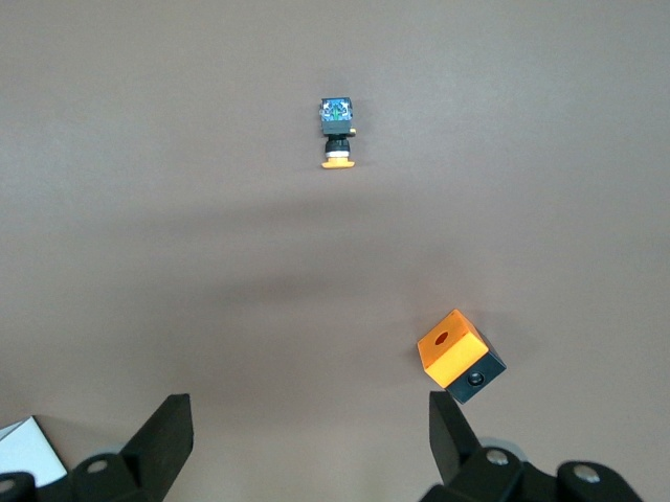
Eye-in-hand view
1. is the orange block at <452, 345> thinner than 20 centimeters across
yes
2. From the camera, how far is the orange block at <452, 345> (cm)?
47.1 centimeters
